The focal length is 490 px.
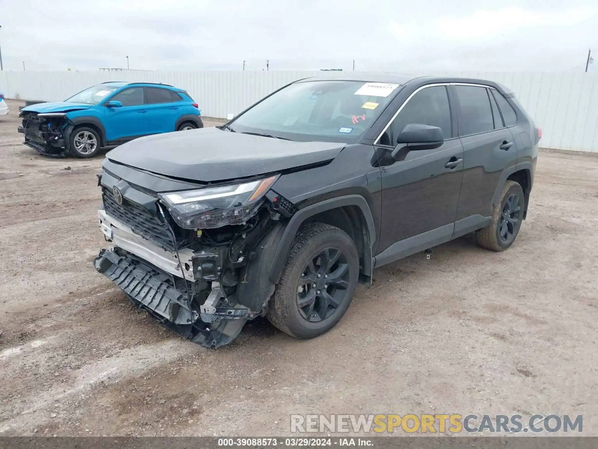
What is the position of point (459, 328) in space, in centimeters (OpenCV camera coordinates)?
(125, 80, 377)

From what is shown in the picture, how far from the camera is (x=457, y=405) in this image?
287cm

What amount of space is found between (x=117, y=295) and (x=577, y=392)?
3461mm

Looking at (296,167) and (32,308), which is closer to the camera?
(296,167)

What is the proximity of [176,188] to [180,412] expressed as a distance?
1.27 meters

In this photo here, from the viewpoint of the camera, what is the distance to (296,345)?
344 centimetres

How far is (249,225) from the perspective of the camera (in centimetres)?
296

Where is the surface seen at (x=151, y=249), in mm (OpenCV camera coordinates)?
(-979, 166, 3230)

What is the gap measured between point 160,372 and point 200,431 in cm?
62

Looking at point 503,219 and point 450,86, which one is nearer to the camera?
point 450,86

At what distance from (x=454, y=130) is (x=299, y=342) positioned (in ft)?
7.86

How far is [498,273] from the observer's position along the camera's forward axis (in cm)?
489

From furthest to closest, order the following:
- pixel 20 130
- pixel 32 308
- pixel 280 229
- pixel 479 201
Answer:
1. pixel 20 130
2. pixel 479 201
3. pixel 32 308
4. pixel 280 229

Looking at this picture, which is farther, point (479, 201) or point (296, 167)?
point (479, 201)

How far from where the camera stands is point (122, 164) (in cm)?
341

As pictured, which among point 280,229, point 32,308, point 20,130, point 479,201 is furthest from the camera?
point 20,130

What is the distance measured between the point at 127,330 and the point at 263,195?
155 centimetres

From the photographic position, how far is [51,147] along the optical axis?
10.3 m

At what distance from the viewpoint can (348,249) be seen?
3.53 metres

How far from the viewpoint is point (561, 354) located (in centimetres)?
344

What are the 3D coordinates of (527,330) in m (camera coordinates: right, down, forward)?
(1.77, 0.82, 3.77)

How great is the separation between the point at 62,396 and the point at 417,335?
7.94ft

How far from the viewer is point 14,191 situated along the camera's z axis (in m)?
7.59
